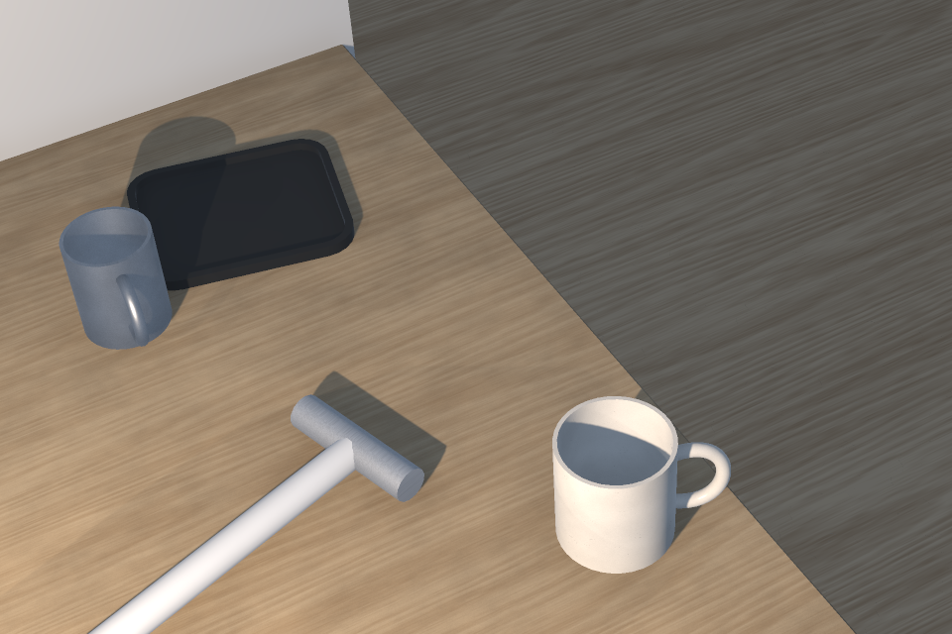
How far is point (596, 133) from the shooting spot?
283.6 centimetres

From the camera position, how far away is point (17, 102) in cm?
147.0

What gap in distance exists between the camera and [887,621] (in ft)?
6.85

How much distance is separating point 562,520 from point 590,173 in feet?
5.51

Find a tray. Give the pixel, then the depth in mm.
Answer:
[244, 212], 1421 mm

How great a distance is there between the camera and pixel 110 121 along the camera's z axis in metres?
1.53

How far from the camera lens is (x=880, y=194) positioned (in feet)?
8.79

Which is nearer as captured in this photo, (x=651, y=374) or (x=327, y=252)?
(x=327, y=252)

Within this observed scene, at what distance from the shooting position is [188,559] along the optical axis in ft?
3.69

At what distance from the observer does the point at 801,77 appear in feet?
9.57

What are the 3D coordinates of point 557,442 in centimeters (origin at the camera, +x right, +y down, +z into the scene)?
(5.4, 8.2, 110.9)

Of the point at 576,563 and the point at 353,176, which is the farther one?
the point at 353,176

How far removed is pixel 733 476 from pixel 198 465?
3.902 ft

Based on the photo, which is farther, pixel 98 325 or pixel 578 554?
pixel 98 325

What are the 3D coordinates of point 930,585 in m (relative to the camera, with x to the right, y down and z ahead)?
(0.570, 0.338, 2.124)

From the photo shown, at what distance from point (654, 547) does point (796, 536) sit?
1120mm

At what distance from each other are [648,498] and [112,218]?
0.49 m

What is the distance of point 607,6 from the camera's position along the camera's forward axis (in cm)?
311.1
